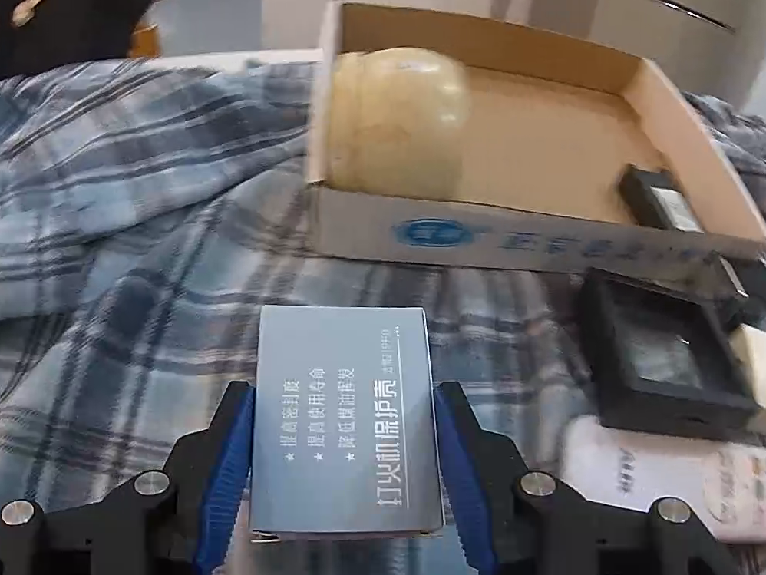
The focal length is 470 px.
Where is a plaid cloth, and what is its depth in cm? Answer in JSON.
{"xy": [38, 289], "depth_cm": 14.8}
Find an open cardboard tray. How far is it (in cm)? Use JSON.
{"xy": [691, 136], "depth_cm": 23.5}
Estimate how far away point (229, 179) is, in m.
0.215
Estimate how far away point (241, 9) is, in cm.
230.1
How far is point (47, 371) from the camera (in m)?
0.131
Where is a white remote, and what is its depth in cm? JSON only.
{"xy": [698, 479], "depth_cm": 11.8}
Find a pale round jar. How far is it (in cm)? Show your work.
Pixel: (395, 124)
Edges: (327, 112), (464, 129)
Size in the image = sqrt((464 - 327)^2 + (129 - 112)^2) = 138 px
True size: about 4.8 cm
Distance from the camera = focal length * true size / size in the image = 470 * 4.8 / 138 = 16.3 cm
